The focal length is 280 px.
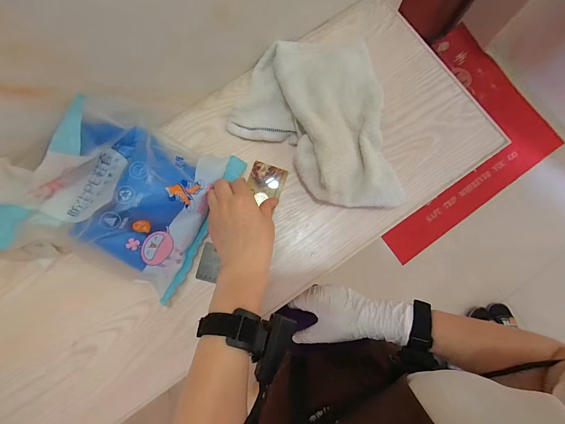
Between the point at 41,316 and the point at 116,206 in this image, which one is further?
the point at 41,316

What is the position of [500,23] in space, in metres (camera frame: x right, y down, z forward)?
(1.093, -0.947, 1.410)

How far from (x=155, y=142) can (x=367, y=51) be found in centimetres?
34.7

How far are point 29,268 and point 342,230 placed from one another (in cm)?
45.7

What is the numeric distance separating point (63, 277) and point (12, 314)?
0.285 feet

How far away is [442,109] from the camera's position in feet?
1.472

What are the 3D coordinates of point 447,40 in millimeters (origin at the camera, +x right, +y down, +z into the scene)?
(877, -913, 1494)

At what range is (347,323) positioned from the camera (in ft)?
1.254

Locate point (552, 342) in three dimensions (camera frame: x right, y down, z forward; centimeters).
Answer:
(28.7, 13.9, 29.9)

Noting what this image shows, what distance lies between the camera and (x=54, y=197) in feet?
1.109

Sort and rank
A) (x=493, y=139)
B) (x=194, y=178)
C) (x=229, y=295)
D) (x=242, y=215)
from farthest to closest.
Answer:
(x=493, y=139) > (x=194, y=178) > (x=242, y=215) > (x=229, y=295)

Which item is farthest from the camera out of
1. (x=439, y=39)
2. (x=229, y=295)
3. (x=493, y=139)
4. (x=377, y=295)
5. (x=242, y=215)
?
(x=439, y=39)

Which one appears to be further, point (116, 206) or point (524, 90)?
point (524, 90)

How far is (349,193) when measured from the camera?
1.307 ft

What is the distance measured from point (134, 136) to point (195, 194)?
0.343ft

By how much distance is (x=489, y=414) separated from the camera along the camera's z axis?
18.6 centimetres

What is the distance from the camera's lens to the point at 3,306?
39.6cm

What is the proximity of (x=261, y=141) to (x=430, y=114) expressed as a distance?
272mm

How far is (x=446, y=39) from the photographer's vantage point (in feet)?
4.889

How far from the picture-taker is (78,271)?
0.397 metres

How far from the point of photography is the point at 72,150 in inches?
12.06

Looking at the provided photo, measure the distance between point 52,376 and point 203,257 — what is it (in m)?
0.256
